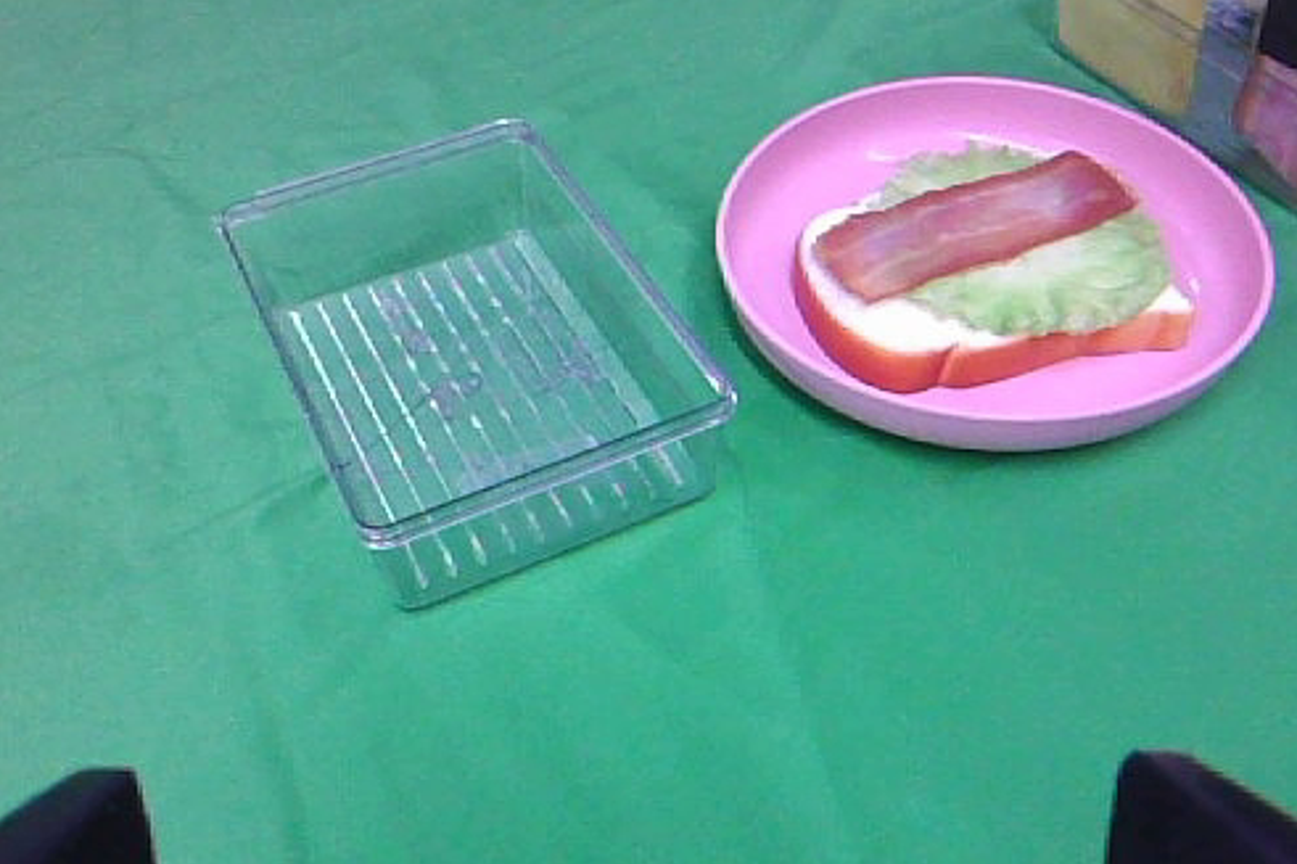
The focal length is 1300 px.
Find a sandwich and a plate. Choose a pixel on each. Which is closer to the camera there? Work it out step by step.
Sandwich: at (1005, 262), depth ≈ 50.3 cm
Plate: at (838, 146), depth ≈ 57.3 cm
Depths: 50.3 < 57.3
Closer: sandwich
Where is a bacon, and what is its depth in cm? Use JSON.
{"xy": [933, 236], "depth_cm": 50.8}
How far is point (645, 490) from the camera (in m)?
0.448
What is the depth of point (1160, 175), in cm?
54.4
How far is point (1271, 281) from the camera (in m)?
0.480
